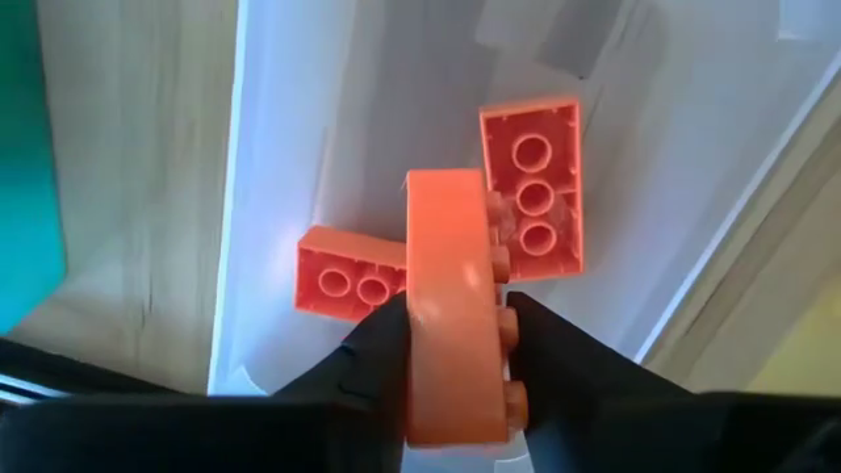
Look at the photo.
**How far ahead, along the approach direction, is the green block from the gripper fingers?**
roughly 8.2 cm

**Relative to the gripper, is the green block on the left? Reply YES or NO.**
YES

